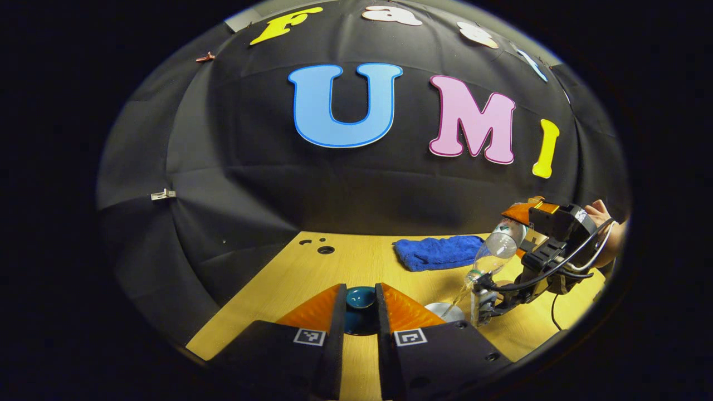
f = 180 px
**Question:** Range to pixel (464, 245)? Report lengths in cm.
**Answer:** 50.3 cm from the camera.

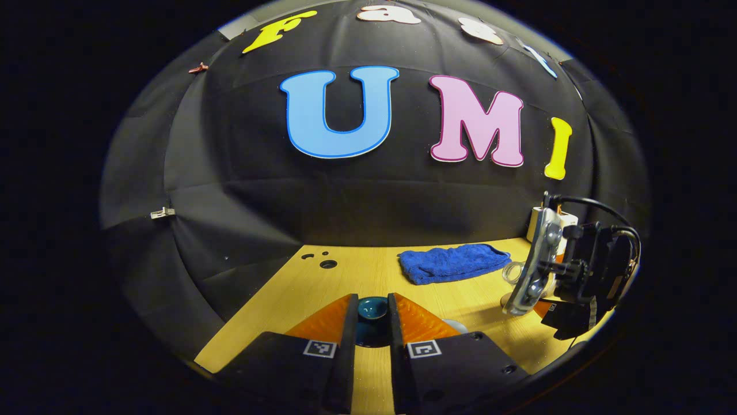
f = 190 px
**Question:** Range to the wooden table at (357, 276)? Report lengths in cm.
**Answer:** 47.1 cm from the camera.

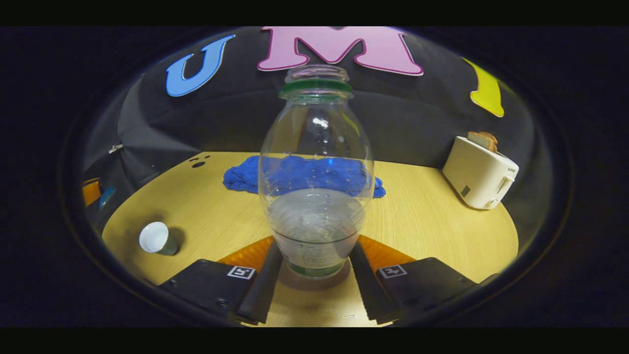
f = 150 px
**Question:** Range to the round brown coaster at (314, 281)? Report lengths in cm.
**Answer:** 13.5 cm from the camera.

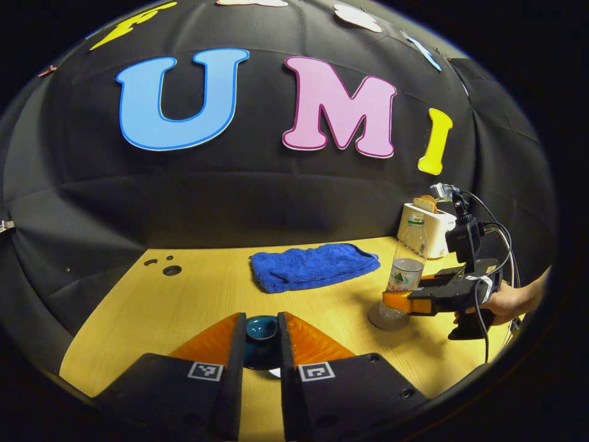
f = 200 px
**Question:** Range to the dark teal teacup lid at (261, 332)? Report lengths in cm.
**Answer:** 11.5 cm from the camera.

